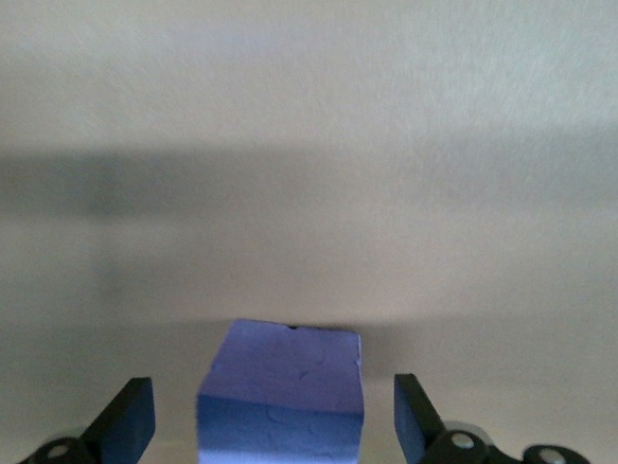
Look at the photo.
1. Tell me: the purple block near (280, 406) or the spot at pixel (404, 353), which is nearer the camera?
Between the purple block near (280, 406) and the spot at pixel (404, 353), the lens is nearest to the purple block near (280, 406).
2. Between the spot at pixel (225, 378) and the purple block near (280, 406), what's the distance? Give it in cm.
The 3D distance between the spot at pixel (225, 378) and the purple block near (280, 406) comes to 2.4 cm.
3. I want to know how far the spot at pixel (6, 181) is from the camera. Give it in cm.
From the viewpoint of this photo, the spot at pixel (6, 181) is 17.9 cm away.
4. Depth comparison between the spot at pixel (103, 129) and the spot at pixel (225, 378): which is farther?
Comparing the spot at pixel (225, 378) and the spot at pixel (103, 129), the more distant object is the spot at pixel (103, 129).
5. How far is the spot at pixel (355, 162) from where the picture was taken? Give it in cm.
The distance from the camera to the spot at pixel (355, 162) comes out to 17.1 cm.
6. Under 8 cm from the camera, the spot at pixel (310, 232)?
no
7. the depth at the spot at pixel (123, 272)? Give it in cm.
From the viewpoint of this photo, the spot at pixel (123, 272) is 18.7 cm away.
